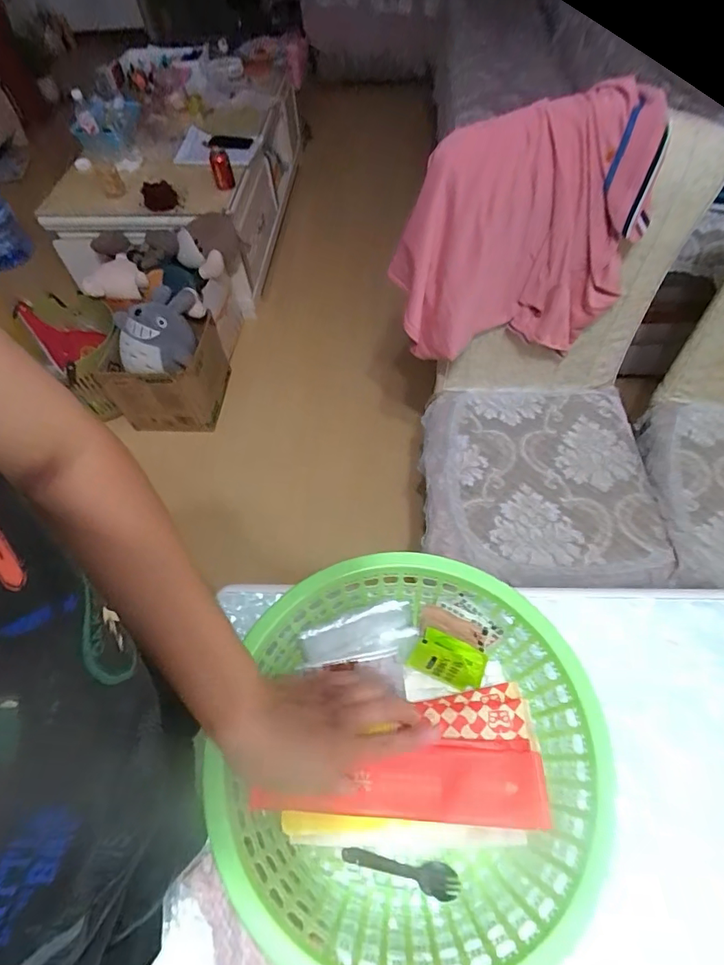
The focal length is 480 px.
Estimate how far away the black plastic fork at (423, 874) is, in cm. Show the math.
Edges: (342, 848), (457, 896)
True span ≈ 11.0 cm
Apparent span = √((457 - 342)² + (896 - 848)²) = 125 px
Distance = focal length · true span / apparent span = 480 · 11.0 / 125 = 42.2 cm
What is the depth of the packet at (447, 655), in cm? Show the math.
Edges: (414, 645), (484, 675)
True span ≈ 7.6 cm
Apparent span = √((484 - 414)² + (675 - 645)²) = 76 px
Distance = focal length · true span / apparent span = 480 · 7.6 / 76 = 48.0 cm
